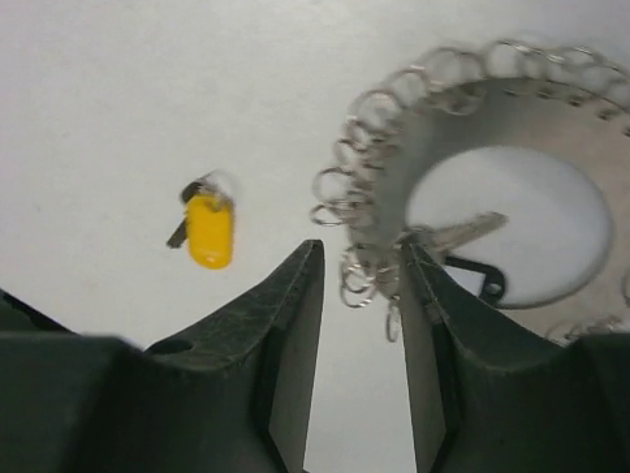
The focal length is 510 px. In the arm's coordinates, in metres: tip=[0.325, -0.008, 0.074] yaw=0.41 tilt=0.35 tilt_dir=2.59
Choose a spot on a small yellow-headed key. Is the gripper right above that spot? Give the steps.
Small yellow-headed key: pixel (210, 211)
Going straight down, the gripper lands at: (398, 142)
Error right in the image ≈ -0.089 m
Error up in the image ≈ -0.046 m
Image right, in the arm's axes = (cos(yaw), sin(yaw)) = (cos(0.41), sin(0.41)) = (0.917, 0.399)
Image up, in the arm's axes = (-sin(yaw), cos(yaw)) = (-0.399, 0.917)
Move = error right × image right + error up × image up = -0.089 × (0.917, 0.399) + (-0.046) × (-0.399, 0.917) = (-0.063, -0.078) m
Goal = tip + move = (0.325, -0.008) + (-0.063, -0.078) = (0.262, -0.086) m
Length of the move = √((-0.063)² + (-0.078)²) = 0.100 m
Lined up (within 0.02 m)? 0.100 ≥ 0.02, so no
